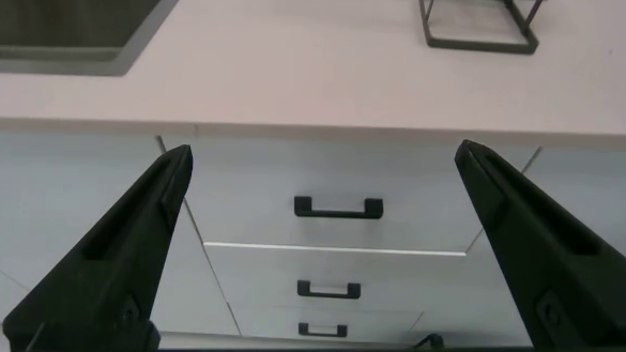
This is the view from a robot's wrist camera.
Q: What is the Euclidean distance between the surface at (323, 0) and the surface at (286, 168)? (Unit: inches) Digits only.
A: 10.2
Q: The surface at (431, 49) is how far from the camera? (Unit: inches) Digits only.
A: 14.8
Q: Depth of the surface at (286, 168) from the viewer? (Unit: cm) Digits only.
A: 34.1
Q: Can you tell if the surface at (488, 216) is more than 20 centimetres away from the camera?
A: No
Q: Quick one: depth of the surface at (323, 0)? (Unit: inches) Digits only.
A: 18.2
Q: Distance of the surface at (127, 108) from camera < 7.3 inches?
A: No
